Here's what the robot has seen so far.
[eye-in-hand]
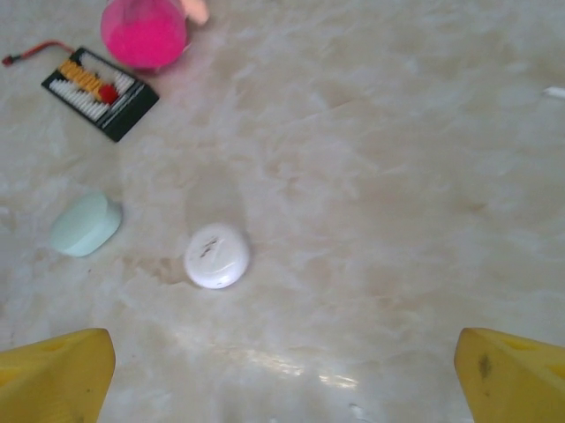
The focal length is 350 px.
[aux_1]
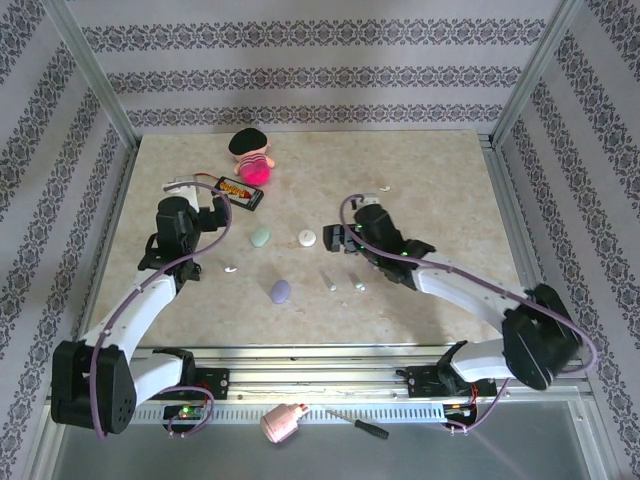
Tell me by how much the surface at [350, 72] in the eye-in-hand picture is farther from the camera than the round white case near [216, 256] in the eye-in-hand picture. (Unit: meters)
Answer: About 0.064 meters.
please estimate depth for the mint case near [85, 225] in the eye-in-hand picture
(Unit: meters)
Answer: Roughly 0.283 meters.
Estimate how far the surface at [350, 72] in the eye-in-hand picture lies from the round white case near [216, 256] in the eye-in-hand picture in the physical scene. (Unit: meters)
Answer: About 0.202 meters apart.
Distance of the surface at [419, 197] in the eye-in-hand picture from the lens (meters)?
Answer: The depth is 0.249 meters.
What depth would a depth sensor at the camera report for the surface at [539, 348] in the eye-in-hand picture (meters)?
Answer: That's 0.076 meters.
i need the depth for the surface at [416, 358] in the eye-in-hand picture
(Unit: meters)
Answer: 0.208 meters.
